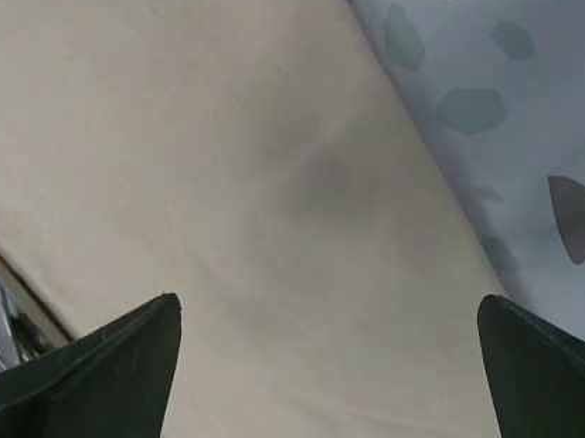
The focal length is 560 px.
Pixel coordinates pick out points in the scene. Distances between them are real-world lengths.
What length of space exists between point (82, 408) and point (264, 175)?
0.100 m

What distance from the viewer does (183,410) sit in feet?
0.817

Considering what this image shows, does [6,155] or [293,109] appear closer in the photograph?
[293,109]

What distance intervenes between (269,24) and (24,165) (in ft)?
0.385

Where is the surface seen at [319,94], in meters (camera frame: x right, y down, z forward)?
(0.008, -0.035, 0.160)

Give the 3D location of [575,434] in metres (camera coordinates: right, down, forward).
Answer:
(0.047, 0.035, 0.087)

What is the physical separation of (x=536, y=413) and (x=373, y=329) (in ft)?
0.287

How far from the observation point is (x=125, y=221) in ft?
0.693

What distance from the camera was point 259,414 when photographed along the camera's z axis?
0.231 m

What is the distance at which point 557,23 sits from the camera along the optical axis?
0.424 feet

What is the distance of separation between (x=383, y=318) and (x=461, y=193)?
0.174ft

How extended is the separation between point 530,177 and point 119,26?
0.425ft

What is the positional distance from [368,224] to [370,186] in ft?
0.042

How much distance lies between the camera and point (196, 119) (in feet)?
0.590

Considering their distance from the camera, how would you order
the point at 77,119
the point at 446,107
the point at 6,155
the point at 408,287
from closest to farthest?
the point at 446,107
the point at 408,287
the point at 77,119
the point at 6,155

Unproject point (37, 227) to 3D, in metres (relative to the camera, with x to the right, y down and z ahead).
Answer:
(-0.102, 0.004, 0.231)

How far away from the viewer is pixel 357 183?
16.8 cm

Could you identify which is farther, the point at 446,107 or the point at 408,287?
the point at 408,287

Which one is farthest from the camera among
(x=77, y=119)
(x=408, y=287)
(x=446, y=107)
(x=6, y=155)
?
(x=6, y=155)

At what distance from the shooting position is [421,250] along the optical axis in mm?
169

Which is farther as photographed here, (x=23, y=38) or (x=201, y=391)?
(x=201, y=391)

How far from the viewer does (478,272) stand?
0.165m

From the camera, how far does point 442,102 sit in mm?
148
